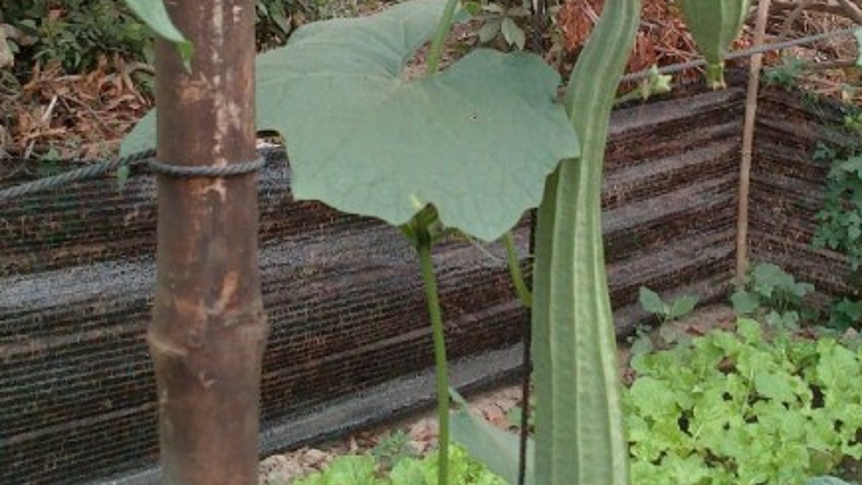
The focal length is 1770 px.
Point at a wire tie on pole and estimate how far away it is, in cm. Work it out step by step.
Pixel: (205, 169)
Endpoints: (153, 171), (262, 167)
Size in the image = sqrt((262 - 153)^2 + (171 - 167)^2) = 109 px
True size ≈ 5.1 cm
Distance from the camera = focal length * true size / size in the image = 1770 * 5.1 / 109 = 82.8 cm
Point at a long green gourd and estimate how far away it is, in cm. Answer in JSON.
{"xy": [581, 307], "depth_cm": 87.0}
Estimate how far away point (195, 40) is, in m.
0.83
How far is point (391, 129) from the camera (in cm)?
85.4
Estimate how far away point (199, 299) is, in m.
0.84
